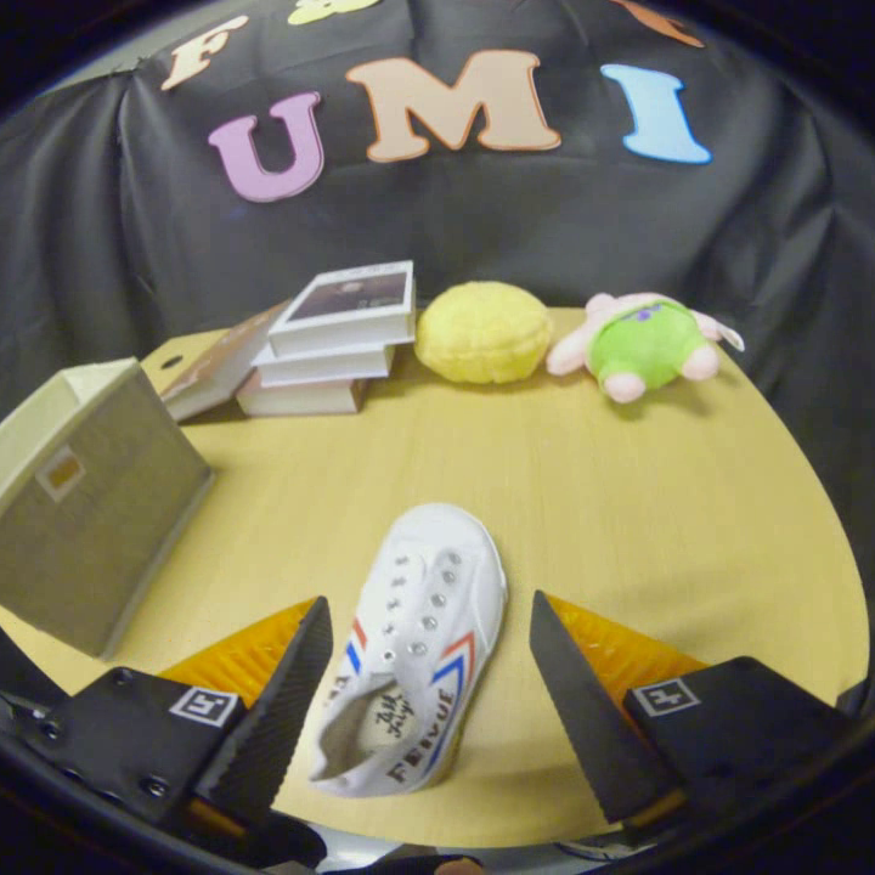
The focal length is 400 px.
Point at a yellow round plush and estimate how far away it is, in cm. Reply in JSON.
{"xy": [486, 326], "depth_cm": 41.5}
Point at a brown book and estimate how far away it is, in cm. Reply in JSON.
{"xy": [199, 390], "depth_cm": 43.6}
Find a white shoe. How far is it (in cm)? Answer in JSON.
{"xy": [432, 597], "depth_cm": 21.9}
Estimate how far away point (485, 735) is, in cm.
19.1
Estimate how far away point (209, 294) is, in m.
0.895
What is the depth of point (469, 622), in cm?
21.2
